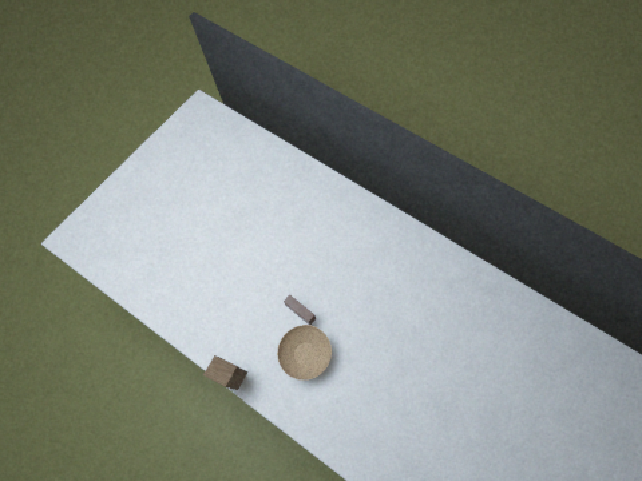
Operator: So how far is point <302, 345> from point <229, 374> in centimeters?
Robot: approximately 19 cm
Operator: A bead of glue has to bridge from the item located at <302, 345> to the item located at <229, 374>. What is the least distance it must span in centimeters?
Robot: approximately 8 cm
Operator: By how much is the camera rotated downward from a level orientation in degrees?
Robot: approximately 68 deg
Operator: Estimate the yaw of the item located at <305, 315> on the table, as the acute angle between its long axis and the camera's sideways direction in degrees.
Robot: approximately 40 deg
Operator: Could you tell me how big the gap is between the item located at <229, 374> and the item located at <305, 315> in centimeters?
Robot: approximately 17 cm
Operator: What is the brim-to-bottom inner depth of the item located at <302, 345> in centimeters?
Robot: approximately 4 cm
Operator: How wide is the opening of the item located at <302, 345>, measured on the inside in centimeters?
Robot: approximately 12 cm
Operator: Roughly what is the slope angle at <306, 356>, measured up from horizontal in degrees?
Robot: approximately 1 deg
